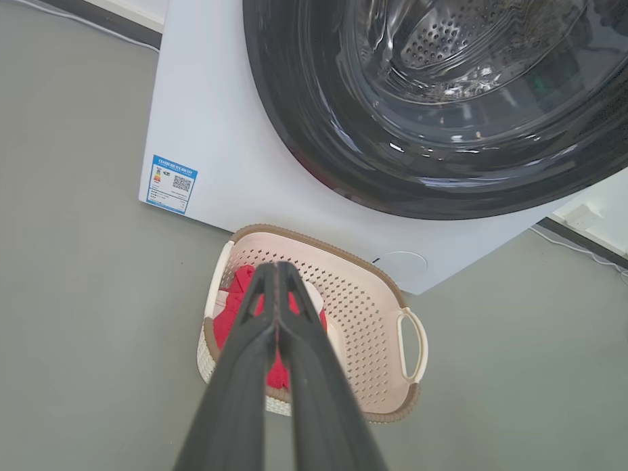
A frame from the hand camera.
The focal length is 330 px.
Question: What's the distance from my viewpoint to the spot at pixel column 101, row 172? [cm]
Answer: Roughly 55.0 centimetres from the viewpoint.

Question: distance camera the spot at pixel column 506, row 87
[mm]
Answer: Close to 405 millimetres.

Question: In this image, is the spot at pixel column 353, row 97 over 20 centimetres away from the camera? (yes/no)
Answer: yes

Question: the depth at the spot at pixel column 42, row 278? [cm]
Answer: Depth: 41.9 centimetres.

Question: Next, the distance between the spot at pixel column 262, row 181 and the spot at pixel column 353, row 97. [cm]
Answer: Looks like 18.3 centimetres.

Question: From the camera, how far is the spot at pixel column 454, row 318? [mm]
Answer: Roughly 765 millimetres.

